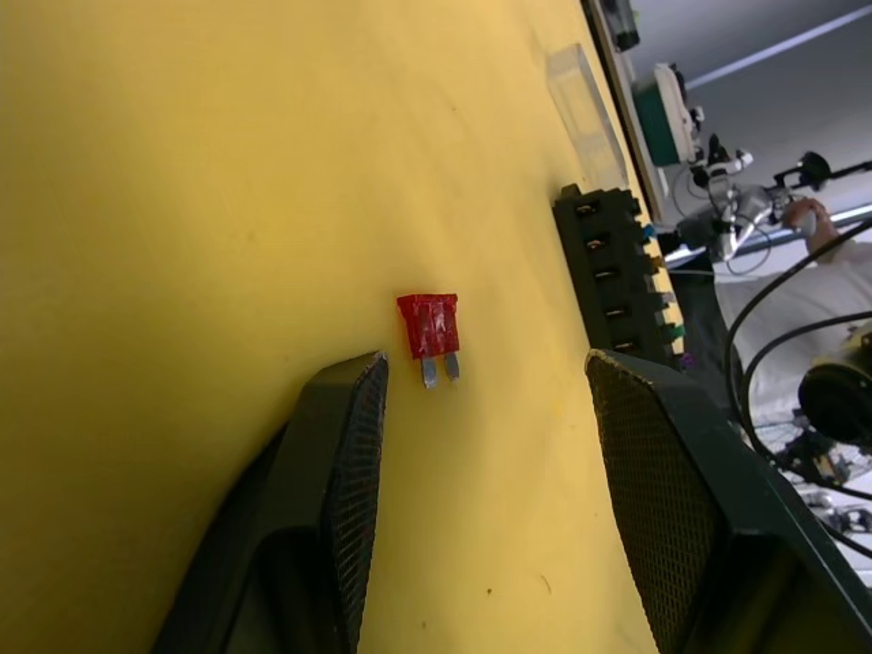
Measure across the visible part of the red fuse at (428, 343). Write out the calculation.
True span ≈ 2.0 cm
Endpoints: (426, 295), (431, 387)
Span in the image = √((431 - 426)² + (387 - 295)²) = 92 px
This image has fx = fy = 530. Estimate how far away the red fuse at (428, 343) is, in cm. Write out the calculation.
Distance = focal length × true span / span in the image = 530 × 2.0 / 92 = 11.5 cm
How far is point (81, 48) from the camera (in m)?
0.067
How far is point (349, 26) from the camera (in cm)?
12.5
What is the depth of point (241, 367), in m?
0.076
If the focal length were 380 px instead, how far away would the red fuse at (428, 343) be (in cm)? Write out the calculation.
Distance = focal length × true span / span in the image = 380 × 2.0 / 92 = 8.3 cm
